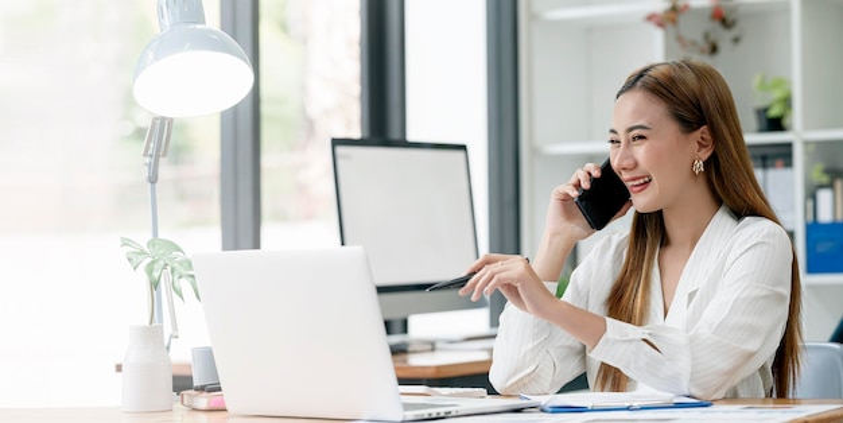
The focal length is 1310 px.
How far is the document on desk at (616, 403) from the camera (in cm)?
192.9
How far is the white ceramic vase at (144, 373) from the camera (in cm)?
214.6
